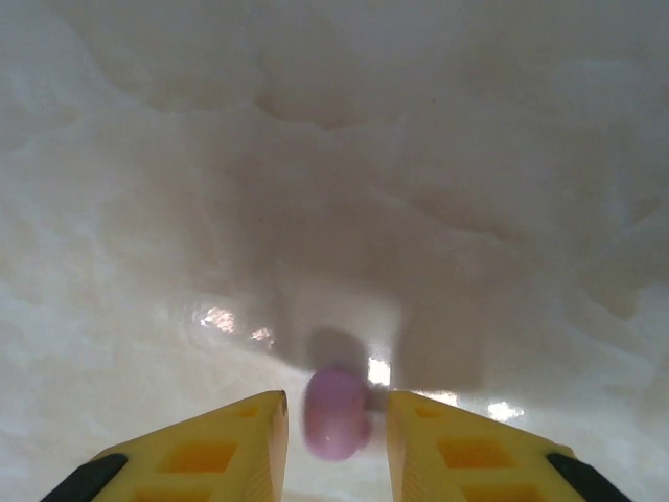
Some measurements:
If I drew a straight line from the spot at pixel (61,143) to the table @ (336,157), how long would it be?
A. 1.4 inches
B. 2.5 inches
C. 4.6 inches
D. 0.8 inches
B
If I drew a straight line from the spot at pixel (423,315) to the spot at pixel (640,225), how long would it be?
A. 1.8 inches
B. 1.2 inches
A
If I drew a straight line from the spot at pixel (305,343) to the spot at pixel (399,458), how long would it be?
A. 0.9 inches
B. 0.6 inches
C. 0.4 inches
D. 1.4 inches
D
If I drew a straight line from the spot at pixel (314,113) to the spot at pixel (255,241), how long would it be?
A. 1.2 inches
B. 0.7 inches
A
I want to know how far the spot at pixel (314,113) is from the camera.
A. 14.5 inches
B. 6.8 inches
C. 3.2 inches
C
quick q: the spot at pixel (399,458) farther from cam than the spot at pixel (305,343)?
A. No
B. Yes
A
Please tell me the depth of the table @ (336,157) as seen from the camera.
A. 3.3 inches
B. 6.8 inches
A
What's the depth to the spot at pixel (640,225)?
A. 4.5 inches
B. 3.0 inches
B
